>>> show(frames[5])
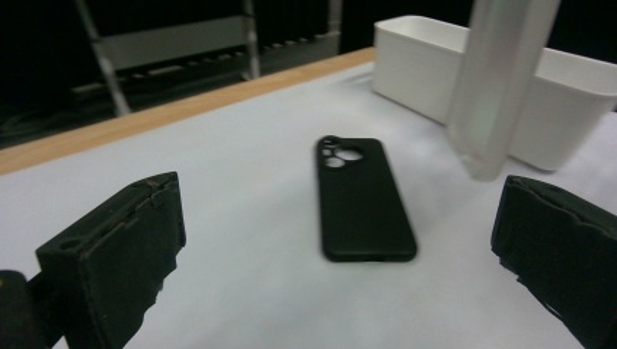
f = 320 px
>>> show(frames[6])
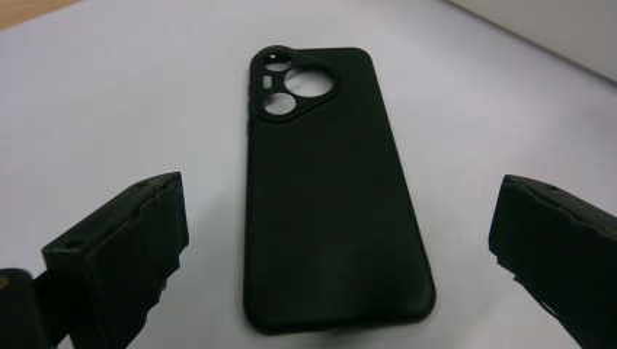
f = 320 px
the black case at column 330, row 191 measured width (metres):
0.08
